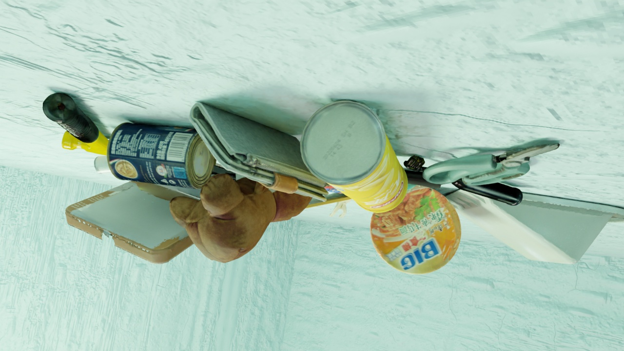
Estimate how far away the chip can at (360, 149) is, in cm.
44.9
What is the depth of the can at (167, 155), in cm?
56.5
